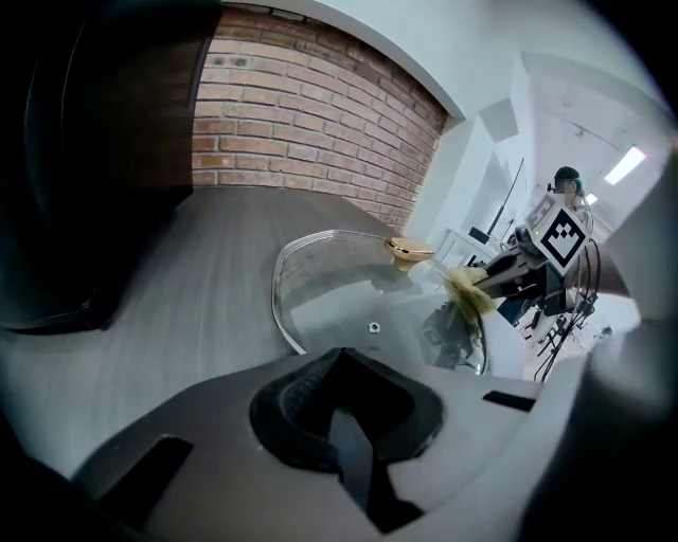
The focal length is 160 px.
Q1. Can you tell how far the spot at (283, 238) is from the camera?
1) 21.0 inches
2) 10.0 inches
A1. 2) 10.0 inches

Q2. Can you tell how far the spot at (328, 275) is from the camera?
1) 33.6 inches
2) 8.1 inches
3) 3.9 inches
4) 16.5 inches
A2. 2) 8.1 inches

Q3. Can you tell how far the spot at (241, 181) is from the camera?
1) 18.9 inches
2) 2.1 inches
3) 4.4 inches
4) 9.1 inches
A3. 1) 18.9 inches

Q4. Can you tell how far the spot at (232, 183) is from the camera?
1) 18.5 inches
2) 88.7 inches
3) 40.5 inches
4) 194.2 inches
A4. 1) 18.5 inches

Q5. Can you tell how far the spot at (230, 155) is from the camera?
1) 3.8 inches
2) 16.1 inches
3) 6.2 inches
4) 10.0 inches
A5. 2) 16.1 inches

Q6. Can you tell how far the spot at (298, 270) is from the camera?
1) 7.8 inches
2) 4.5 inches
3) 2.6 inches
A6. 1) 7.8 inches

Q7. The spot at (389, 277) from the spot at (241, 181), distance?
1) 35.0 inches
2) 23.6 inches
A7. 2) 23.6 inches

